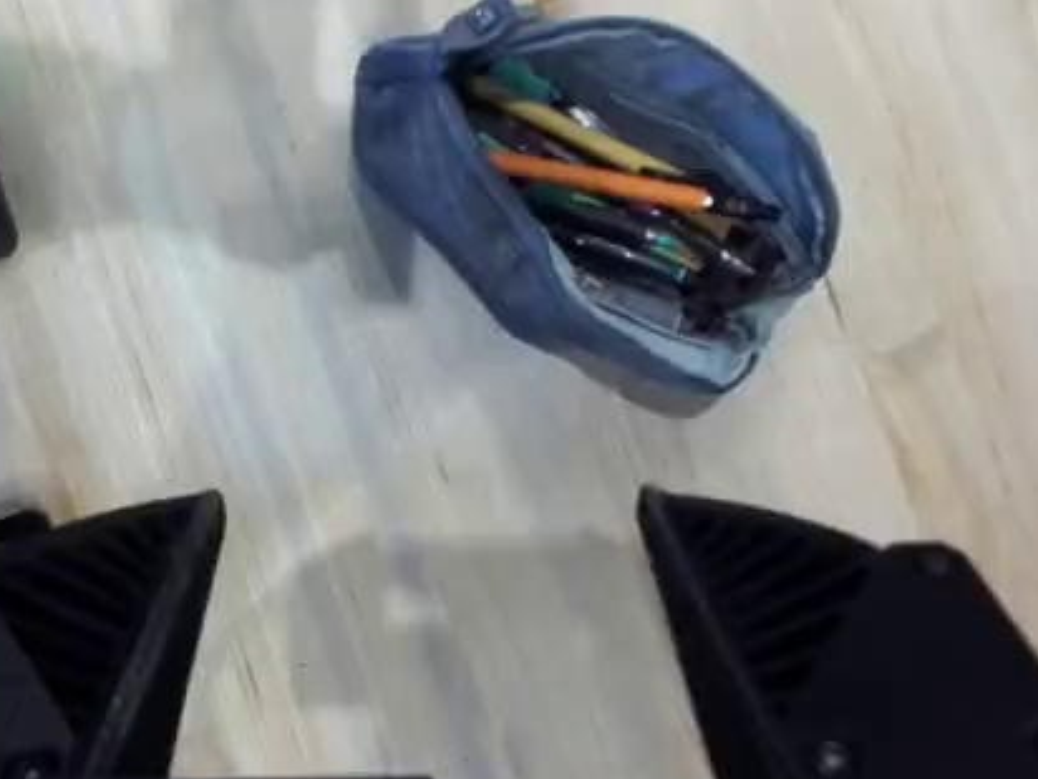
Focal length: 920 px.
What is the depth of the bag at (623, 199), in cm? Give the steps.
True span ~ 20.6 cm
Endpoints: (413, 37), (776, 317)
Apparent span = sqrt((776 - 413)**2 + (317 - 37)**2) = 458 px
Depth = focal length * true span / apparent span = 920 * 20.6 / 458 = 41.4 cm
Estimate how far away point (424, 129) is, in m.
0.394
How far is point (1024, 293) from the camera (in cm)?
45.2
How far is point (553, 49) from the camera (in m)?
0.379
